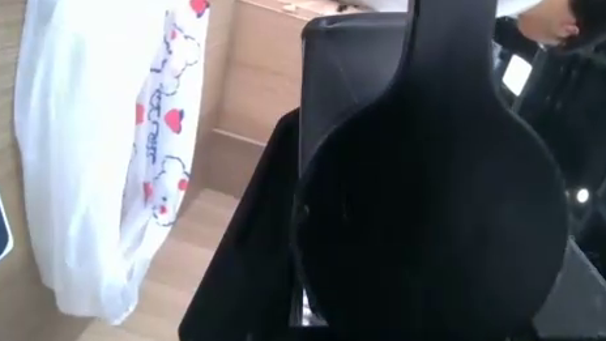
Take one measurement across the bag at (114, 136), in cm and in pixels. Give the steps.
Real size ≈ 18.0 cm
Endpoints: (15, 122), (193, 147)
Size in the image = √((193 - 15)² + (147 - 122)²) = 180 px
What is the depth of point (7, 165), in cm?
36.3
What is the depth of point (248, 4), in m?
0.820
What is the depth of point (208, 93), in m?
0.806
